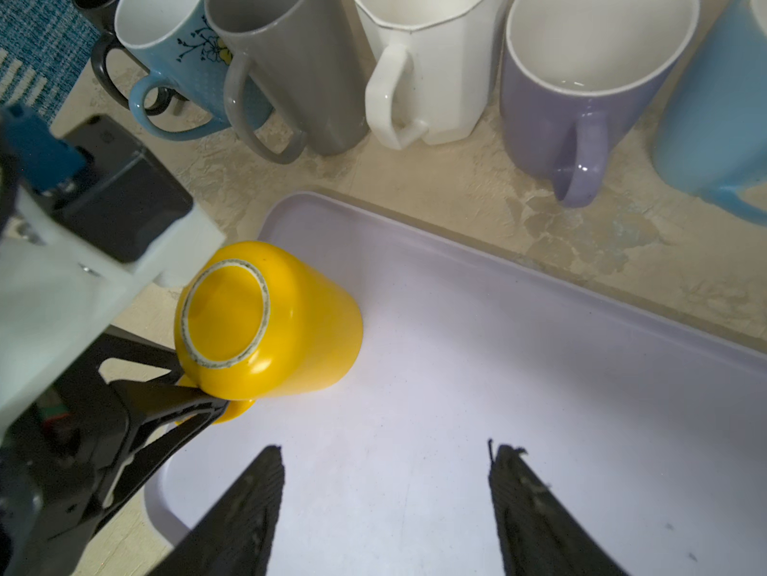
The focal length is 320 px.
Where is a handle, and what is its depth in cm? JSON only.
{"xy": [394, 63], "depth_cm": 16.9}
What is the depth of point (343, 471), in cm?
22.6
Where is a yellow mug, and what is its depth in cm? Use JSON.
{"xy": [269, 325], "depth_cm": 15.4}
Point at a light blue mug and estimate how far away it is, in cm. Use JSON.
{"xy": [758, 114], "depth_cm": 14.2}
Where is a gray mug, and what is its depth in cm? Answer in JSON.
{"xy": [288, 41], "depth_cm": 18.9}
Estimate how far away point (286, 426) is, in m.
0.24
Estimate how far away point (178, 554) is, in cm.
5.9
